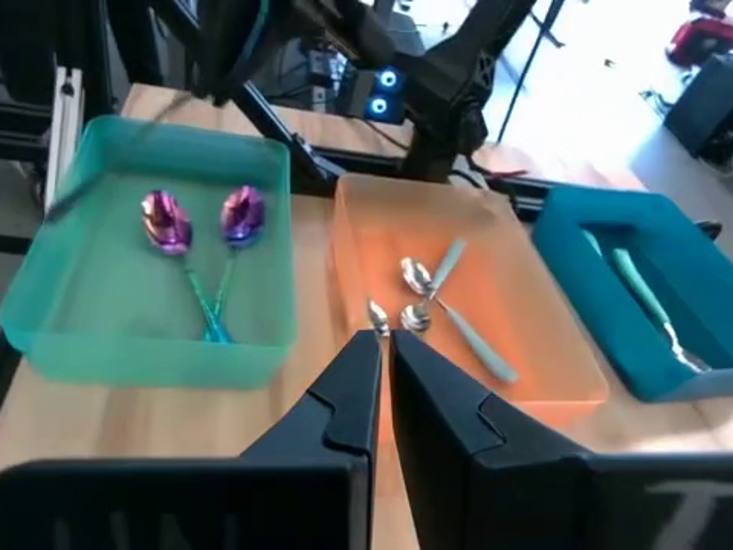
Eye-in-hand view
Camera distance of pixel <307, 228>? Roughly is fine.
21in
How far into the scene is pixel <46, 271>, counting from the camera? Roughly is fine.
14in
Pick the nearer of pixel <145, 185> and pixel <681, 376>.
Pixel <681, 376>
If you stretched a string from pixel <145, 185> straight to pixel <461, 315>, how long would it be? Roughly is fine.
14in
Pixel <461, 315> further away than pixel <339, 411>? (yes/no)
Yes
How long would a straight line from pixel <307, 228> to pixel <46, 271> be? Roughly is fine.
10in
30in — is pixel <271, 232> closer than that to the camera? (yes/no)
Yes
